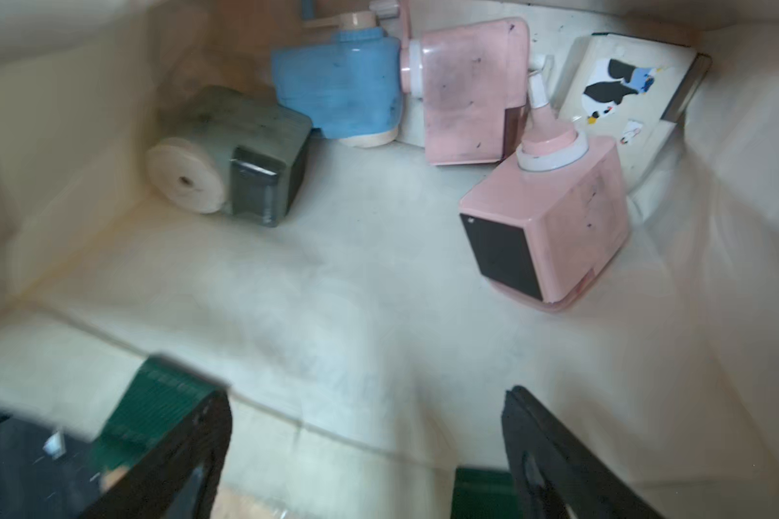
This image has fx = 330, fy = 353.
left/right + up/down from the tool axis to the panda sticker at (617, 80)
13.1 centimetres right, then 7.3 centimetres up

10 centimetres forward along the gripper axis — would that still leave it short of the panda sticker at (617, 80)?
Yes

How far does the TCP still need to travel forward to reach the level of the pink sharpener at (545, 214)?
Approx. 6.8 centimetres

